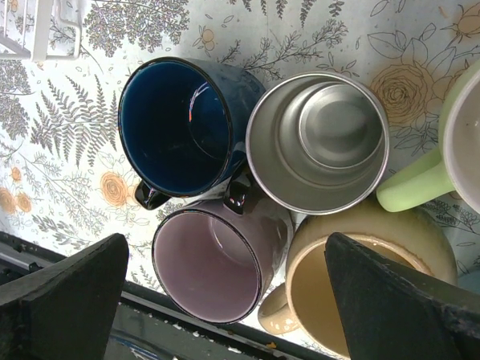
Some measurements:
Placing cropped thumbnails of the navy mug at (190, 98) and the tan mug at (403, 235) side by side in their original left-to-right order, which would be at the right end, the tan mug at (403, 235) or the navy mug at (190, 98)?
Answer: the tan mug
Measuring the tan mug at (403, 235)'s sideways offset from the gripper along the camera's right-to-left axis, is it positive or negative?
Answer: negative
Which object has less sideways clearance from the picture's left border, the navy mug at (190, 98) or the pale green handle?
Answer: the navy mug
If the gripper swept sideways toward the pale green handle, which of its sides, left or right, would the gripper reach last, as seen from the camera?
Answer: right
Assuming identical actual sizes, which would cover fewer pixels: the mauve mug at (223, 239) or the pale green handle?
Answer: the mauve mug
